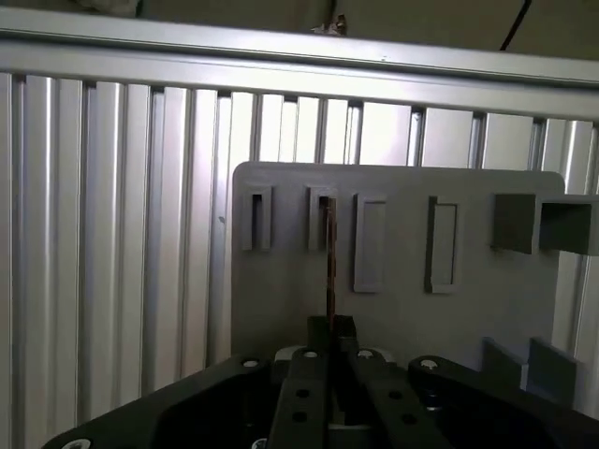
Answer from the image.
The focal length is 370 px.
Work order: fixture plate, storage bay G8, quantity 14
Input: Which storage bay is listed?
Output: The storage bay listed is G8.
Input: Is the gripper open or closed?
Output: The gripper looks closed, or nearly so, around a thin brownish strip.
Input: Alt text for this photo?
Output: A black gripper holds a thin brownish strip over a grey plate with raised slots on a ribbed metal surface.
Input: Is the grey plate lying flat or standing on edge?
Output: The grey plate is lying flat against the ribbed metal surface.
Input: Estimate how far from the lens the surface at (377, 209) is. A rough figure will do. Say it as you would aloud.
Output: Twenty-two centimetres.
